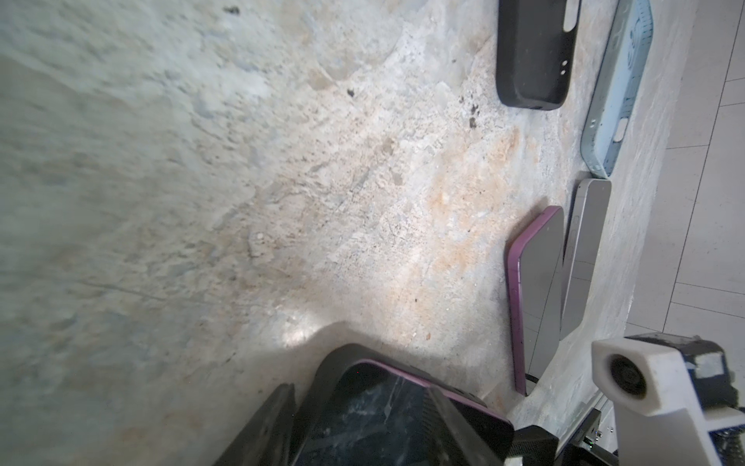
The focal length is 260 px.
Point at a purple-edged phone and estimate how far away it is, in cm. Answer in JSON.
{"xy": [534, 256], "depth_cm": 18.1}
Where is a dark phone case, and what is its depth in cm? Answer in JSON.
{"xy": [534, 42], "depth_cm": 15.0}
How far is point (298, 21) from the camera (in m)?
0.079
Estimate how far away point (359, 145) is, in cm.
9.8
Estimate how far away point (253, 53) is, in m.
0.073
